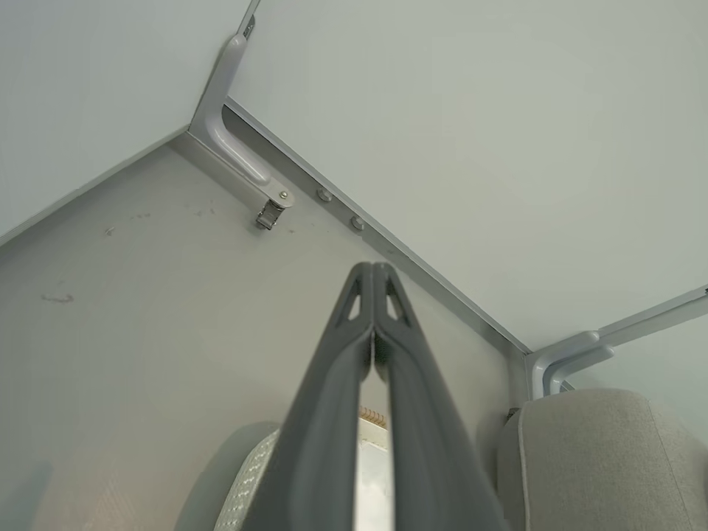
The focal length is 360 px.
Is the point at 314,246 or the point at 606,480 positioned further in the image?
the point at 314,246

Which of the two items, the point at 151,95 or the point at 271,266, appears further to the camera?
the point at 271,266

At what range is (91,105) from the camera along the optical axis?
32.9 centimetres

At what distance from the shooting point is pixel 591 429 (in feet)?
1.830

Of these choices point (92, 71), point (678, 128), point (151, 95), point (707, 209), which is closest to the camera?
point (92, 71)

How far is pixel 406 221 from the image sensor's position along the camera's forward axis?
0.746 metres

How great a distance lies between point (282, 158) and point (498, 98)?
45.8 centimetres

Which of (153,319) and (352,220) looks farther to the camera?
(352,220)

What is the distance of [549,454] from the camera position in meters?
0.582

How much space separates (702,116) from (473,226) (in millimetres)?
382

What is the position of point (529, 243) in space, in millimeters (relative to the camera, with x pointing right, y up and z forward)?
(351, 43, 704)

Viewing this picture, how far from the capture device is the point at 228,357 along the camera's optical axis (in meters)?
0.516

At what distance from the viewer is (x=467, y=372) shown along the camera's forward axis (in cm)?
83.5

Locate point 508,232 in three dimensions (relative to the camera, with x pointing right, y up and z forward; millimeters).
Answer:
(307, 65, 701)

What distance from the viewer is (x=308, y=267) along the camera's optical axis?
689 mm

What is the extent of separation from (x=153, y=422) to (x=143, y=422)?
0.037 ft

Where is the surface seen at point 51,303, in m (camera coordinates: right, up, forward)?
(-0.354, -0.045, 0.419)

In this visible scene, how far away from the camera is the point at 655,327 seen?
2.486 feet

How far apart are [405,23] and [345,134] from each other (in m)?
0.205

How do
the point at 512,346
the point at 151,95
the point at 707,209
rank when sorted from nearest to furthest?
the point at 151,95 < the point at 707,209 < the point at 512,346

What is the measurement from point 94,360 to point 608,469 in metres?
0.700

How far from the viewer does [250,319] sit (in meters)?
0.565

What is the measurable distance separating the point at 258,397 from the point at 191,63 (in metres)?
0.448
